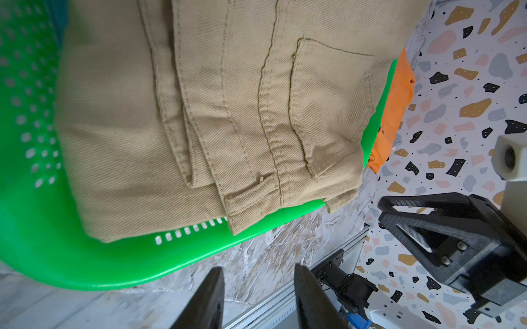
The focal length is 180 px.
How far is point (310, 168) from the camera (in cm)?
20.4
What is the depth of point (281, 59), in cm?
15.4
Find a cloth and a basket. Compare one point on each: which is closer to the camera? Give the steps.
Cloth: pixel (218, 101), depth ~ 14.1 cm
Basket: pixel (46, 246), depth ~ 9.0 cm
Comparison: 9.0 < 14.1
Closer to the camera: basket
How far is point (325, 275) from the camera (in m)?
0.56
